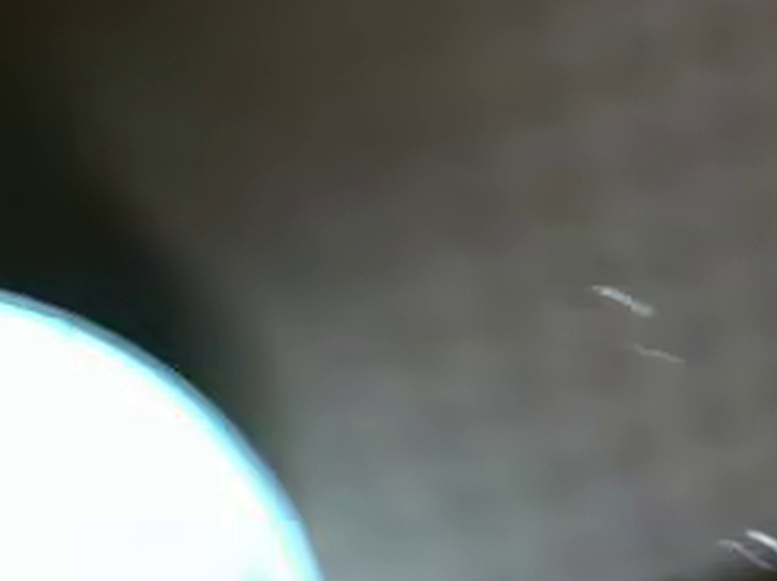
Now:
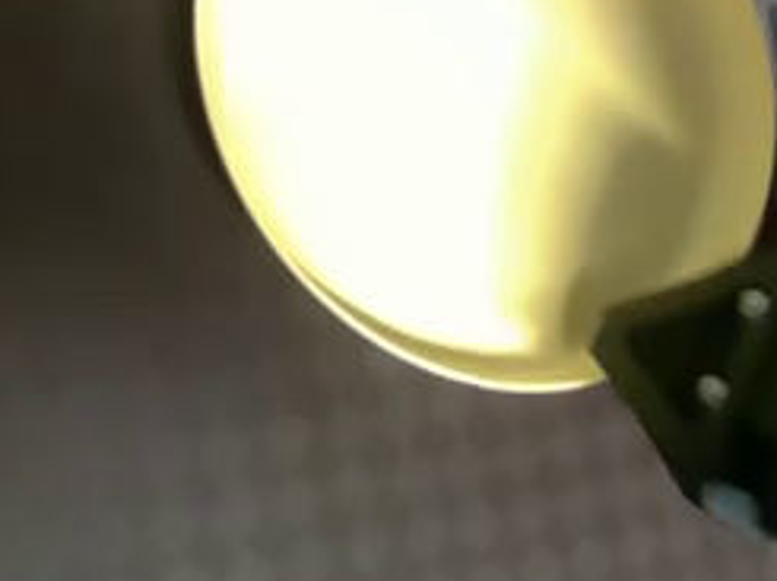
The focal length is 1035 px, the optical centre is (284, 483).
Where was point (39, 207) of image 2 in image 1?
out of view
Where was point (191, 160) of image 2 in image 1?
out of view
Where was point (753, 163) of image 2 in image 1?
out of view
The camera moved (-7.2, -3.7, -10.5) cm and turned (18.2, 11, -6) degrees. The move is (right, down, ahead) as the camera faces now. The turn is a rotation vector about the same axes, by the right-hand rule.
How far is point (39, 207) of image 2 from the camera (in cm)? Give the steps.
Match in image 1: out of view, so can't triangulate
Depth ≈ 26.9 cm
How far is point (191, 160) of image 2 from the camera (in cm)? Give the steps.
Match in image 1: out of view, so can't triangulate
Depth ≈ 28.2 cm
